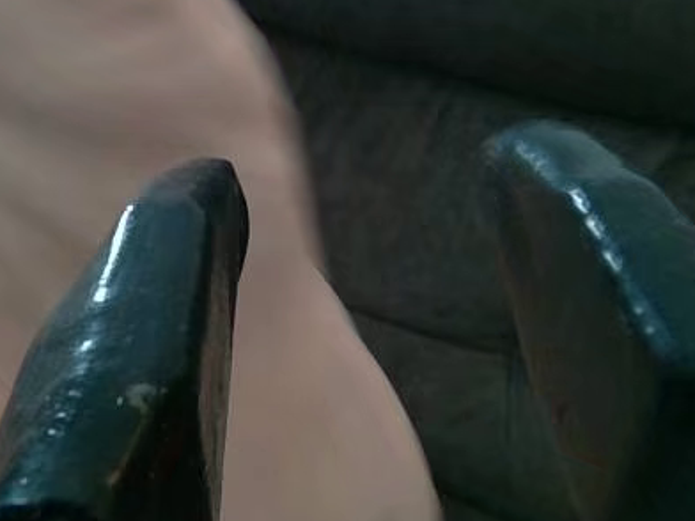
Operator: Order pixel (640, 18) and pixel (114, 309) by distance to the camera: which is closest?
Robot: pixel (114, 309)
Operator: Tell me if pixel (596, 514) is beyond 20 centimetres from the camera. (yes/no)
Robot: No.
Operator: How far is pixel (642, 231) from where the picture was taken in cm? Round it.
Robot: 7
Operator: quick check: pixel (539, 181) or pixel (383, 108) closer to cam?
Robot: pixel (539, 181)
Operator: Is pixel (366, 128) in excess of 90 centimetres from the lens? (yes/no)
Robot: No.
